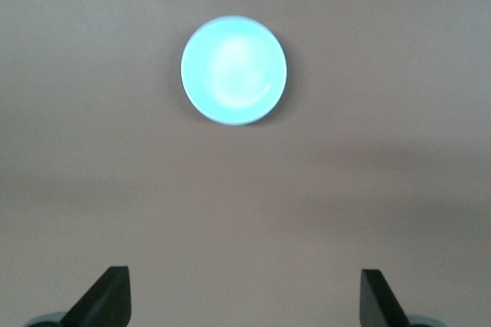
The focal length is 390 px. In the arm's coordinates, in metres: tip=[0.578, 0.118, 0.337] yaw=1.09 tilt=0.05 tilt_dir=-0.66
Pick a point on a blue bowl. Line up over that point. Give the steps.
Blue bowl: pixel (234, 70)
Going straight down, the gripper lands at: (266, 137)
Error right in the image ~ -0.036 m
Error up in the image ~ 0.085 m
Image right, in the arm's axes = (cos(yaw), sin(yaw)) = (cos(1.09), sin(1.09)) = (0.462, 0.887)
Image up, in the arm's axes = (-sin(yaw), cos(yaw)) = (-0.887, 0.462)
Move = error right * image right + error up * image up = -0.036 * (0.462, 0.887) + 0.085 * (-0.887, 0.462) = (-0.092, 0.007) m
Goal = tip + move = (0.578, 0.118) + (-0.092, 0.007) = (0.486, 0.125) m
Distance to move = sqrt((-0.092)**2 + 0.007**2) = 0.092 m
Lined up before the move (within 0.02 m)? 0.092 >= 0.02, so no
